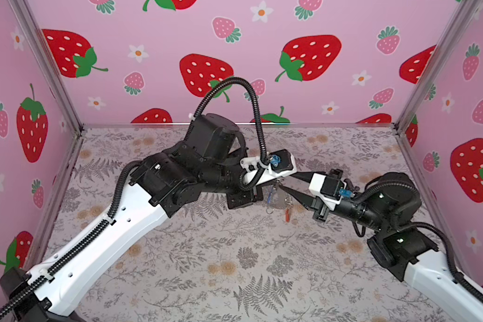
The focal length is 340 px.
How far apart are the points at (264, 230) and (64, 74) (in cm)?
80.7
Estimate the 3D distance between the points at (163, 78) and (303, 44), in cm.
45.9
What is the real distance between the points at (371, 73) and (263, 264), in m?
0.707
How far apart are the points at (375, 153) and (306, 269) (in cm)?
50.6
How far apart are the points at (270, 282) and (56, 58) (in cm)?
91.5
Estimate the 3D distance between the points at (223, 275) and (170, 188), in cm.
51.8
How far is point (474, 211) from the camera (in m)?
0.918
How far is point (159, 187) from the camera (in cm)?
46.5
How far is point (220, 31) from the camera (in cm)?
100.5
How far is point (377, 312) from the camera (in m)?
0.839
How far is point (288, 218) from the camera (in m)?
0.745
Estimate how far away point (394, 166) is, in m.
1.130
